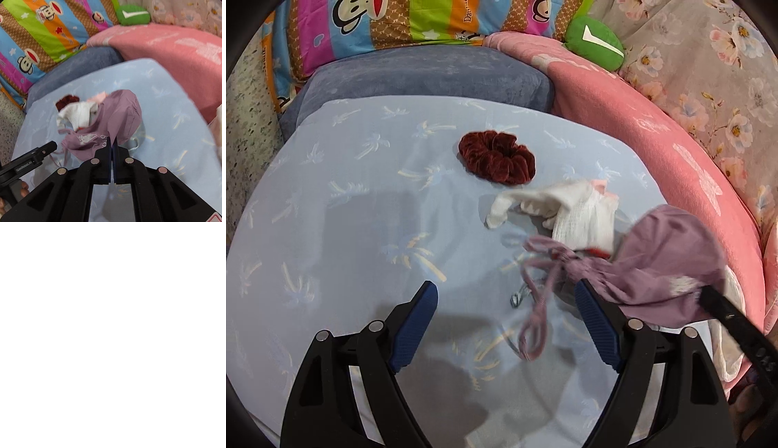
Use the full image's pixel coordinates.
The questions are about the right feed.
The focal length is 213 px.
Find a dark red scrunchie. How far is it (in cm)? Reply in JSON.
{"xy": [497, 157], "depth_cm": 20.0}
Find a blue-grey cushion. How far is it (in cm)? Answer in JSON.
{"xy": [433, 79], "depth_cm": 36.9}
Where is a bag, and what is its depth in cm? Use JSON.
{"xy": [671, 262], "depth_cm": 13.8}
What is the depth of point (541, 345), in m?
0.140
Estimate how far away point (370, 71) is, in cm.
31.7
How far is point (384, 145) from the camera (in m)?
0.208
